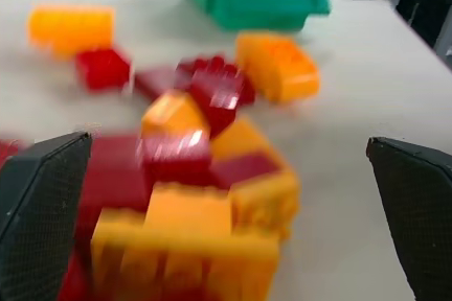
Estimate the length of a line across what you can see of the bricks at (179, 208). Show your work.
True size ≈ 3.2 cm
Edge pixels: (148, 205), (231, 213)
Size in the image = sqrt((231 - 148)^2 + (213 - 205)^2) = 83 px
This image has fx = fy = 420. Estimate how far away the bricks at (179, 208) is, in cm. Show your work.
Depth = focal length * true size / size in the image = 420 * 3.2 / 83 = 16.2 cm
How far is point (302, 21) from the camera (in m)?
0.50
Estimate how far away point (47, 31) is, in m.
0.32
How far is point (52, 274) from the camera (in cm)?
7.6
